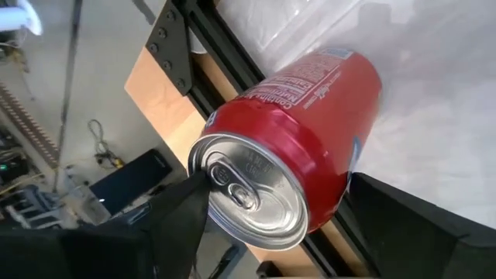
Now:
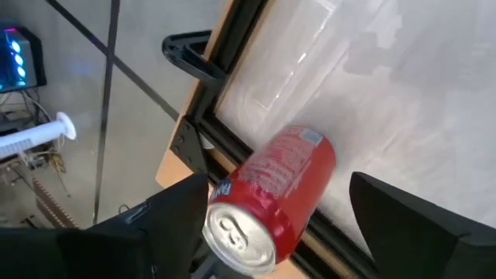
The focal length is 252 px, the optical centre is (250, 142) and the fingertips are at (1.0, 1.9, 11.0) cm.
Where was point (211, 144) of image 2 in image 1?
[204, 47]
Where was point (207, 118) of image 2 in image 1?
[203, 8]
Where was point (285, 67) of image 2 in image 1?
out of view
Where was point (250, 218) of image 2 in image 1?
[258, 148]
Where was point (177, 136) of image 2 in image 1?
[157, 29]
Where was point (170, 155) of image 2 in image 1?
[146, 56]
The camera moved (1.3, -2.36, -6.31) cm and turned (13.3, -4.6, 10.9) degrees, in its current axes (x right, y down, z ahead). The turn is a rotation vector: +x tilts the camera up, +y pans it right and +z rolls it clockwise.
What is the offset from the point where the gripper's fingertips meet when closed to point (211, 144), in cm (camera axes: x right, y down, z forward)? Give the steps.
Same point in image 1: (204, 47)
Lens distortion: small
Without the rotation = (204, 47) rotated by (-13.3, 4.6, -10.9) degrees = (216, 118)
Disparity in y = 118 - 144 = -26 px
Pixels from centre = 118 - 142 = -24 px
Depth = (focal length * move down - pixels from centre * move ahead) / disparity = (252 * (-2.36) - (-24) * (-6.31)) / (-26) = (-594.72 - 151.44) / (-26) = -746.16 / (-26) = 28.7 cm
Right of the camera = (x - centre x) * depth / focal length = (211 - 250) * 28.7 / 252 = -4.4 cm
Down from the camera = (y - centre y) * depth / focal length = (144 - 142) * 28.7 / 252 = 0.2 cm
Offset = (right, down, depth) - fingertips = (-4.4, 0.2, 28.7) - (1.0, 1.9, 11.0) = (-5.4, -1.7, 17.7) cm
Between the fingers? no
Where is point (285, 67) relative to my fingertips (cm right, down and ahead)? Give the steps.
Same point in image 1: out of view, so can't triangulate
Depth: about 22.2 cm
Right of the camera = (x - centre x) * depth / focal length = (285 - 250) * 22.2 / 252 = 3.1 cm
Down from the camera = (y - centre y) * depth / focal length = (67 - 142) * 22.2 / 252 = -6.6 cm
Offset = (right, down, depth) - fingertips = (3.1, -6.6, 22.2) - (1.0, 1.9, 11.0) = (2.1, -8.5, 11.2) cm
Between the fingers? no
